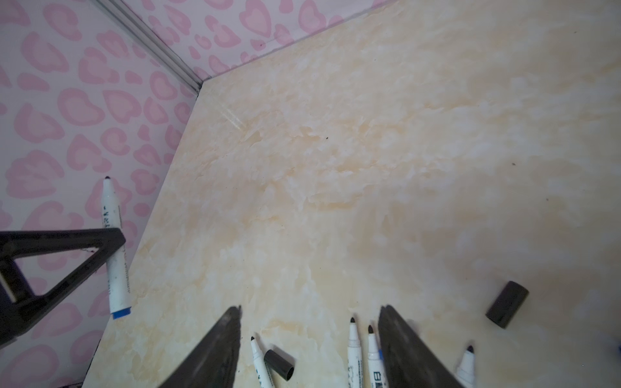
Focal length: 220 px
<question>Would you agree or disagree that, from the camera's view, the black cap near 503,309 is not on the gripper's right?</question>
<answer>Disagree</answer>
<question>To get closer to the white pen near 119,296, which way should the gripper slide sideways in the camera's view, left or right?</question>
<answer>Left</answer>
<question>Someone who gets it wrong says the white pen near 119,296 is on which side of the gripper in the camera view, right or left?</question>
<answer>Right</answer>
